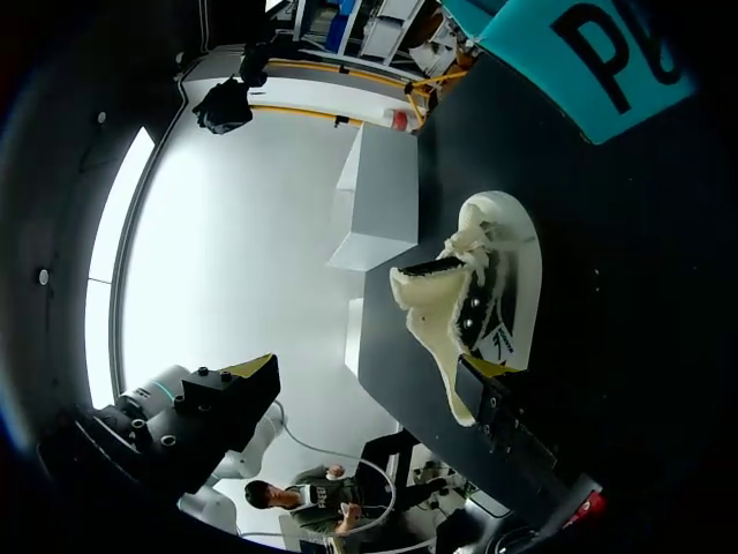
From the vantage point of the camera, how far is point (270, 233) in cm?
157.4

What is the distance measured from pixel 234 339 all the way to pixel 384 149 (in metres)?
1.508

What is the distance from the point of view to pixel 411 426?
0.402 meters

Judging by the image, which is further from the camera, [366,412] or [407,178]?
[366,412]

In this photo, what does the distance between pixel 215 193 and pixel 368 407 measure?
1.978 metres

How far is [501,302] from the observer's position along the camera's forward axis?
0.645 ft

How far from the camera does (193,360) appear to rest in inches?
51.56

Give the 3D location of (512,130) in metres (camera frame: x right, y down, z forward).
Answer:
(0.188, -0.187, 0.237)

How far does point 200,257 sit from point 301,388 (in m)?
1.160

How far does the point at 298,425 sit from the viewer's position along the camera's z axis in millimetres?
1460

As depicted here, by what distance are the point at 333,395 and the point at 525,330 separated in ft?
5.379

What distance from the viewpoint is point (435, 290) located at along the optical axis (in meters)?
0.204

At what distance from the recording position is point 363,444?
5.122 ft

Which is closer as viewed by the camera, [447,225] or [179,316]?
[447,225]

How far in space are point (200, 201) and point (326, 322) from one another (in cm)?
132.6

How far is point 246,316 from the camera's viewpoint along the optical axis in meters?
1.466

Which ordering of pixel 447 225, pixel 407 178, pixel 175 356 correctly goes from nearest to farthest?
pixel 447 225 → pixel 407 178 → pixel 175 356

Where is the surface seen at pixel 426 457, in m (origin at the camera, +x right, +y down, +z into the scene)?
(0.427, 1.380, 1.408)

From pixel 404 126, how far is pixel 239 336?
228.1 centimetres

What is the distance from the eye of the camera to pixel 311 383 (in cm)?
153.1

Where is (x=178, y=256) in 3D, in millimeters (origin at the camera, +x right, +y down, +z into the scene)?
(-1382, -125, 1357)

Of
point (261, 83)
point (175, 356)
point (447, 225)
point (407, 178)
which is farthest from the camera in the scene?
point (261, 83)

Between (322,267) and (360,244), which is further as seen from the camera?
(322,267)
